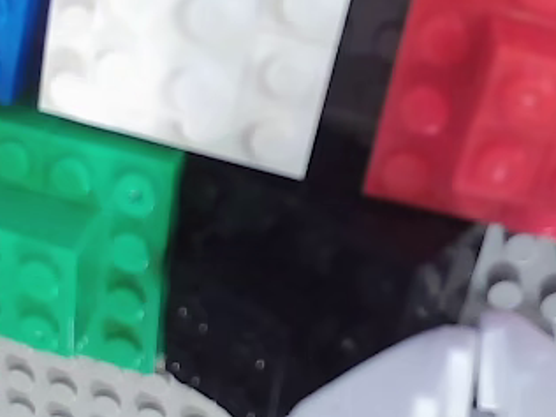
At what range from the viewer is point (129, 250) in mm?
113

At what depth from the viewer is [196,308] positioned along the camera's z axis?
11.5cm

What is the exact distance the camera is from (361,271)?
0.107m

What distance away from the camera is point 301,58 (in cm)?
9.9

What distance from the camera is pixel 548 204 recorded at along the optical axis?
0.309 feet

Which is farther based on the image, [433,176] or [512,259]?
[512,259]

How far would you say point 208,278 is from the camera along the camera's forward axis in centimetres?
11.2

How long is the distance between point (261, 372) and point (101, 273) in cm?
2.3

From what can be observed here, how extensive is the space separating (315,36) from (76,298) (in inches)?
1.57

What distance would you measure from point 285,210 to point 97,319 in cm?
2.9

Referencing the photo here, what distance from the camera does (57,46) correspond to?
0.103 m

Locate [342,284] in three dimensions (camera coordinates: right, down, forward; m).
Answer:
(0.007, 0.009, 0.109)

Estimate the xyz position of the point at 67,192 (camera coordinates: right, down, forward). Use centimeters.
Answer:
(-2.5, -0.2, 11.0)

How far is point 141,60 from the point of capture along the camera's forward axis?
0.094 meters

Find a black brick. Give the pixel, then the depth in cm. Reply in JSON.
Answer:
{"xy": [289, 298], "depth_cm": 11.2}

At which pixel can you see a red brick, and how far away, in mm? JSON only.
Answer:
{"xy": [542, 104], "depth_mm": 87}

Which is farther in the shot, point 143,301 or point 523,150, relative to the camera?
point 143,301

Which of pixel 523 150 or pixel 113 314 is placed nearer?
pixel 523 150

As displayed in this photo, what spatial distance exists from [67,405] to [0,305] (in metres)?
0.058
